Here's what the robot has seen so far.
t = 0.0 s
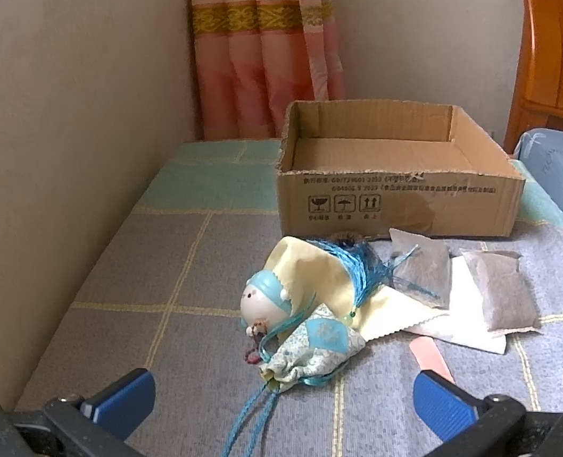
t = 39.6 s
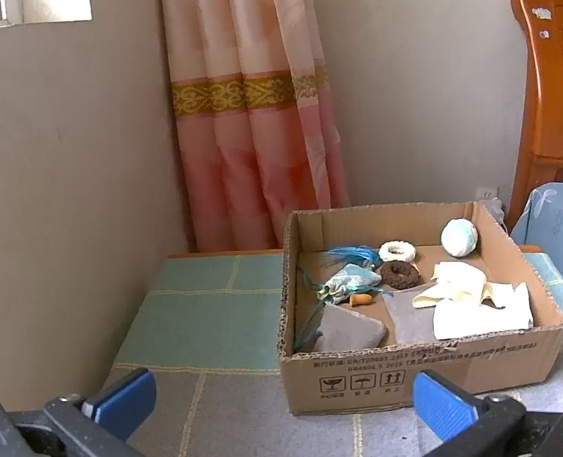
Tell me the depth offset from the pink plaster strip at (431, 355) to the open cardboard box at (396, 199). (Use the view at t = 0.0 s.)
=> about 0.094 meters
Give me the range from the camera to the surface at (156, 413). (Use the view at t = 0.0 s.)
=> about 0.247 meters
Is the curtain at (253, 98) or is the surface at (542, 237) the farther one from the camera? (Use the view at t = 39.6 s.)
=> the surface at (542, 237)
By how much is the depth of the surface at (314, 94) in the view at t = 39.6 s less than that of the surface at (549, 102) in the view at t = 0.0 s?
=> 0.197 meters
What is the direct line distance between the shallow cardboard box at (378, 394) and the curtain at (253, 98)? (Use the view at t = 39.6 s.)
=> about 0.569 meters
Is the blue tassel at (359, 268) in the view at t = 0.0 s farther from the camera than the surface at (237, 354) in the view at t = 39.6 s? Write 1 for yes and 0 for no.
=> 0
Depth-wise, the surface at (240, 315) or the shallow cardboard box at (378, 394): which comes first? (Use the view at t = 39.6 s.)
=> the shallow cardboard box at (378, 394)
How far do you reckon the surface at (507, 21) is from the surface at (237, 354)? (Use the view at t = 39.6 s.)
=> about 1.184 meters
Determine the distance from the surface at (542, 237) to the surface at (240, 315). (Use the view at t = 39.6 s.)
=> about 0.906 meters
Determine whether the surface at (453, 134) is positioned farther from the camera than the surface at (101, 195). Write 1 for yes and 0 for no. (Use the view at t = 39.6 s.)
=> 1
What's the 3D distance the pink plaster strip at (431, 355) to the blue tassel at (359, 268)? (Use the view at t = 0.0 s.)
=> about 0.092 meters
